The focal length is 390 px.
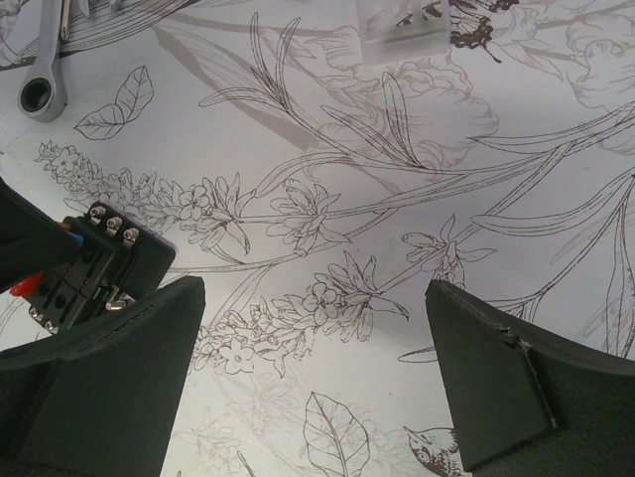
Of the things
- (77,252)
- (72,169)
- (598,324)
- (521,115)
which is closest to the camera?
(598,324)

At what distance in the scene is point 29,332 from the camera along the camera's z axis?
0.25 metres

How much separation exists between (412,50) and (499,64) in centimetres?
4.9

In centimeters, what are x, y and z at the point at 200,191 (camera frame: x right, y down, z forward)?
(-7.4, -3.1, 24.2)

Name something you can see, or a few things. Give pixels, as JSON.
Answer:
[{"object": "ring spanner", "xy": [40, 89]}]

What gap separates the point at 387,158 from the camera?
0.22 m

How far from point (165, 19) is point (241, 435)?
0.909 feet

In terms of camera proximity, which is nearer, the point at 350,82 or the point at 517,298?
the point at 517,298

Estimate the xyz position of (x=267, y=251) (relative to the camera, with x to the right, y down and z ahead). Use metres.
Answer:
(-0.031, 0.006, 0.226)

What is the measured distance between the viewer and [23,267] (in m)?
0.19

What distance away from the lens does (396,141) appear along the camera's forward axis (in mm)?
220

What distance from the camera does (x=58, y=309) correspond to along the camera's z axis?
0.22 metres

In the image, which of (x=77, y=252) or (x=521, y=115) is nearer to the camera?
(x=521, y=115)

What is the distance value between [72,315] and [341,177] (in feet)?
0.57

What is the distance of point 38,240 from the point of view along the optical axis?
19.2cm

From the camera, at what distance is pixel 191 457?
21.5 centimetres

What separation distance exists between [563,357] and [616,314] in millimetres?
138

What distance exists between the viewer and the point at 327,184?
0.23 meters
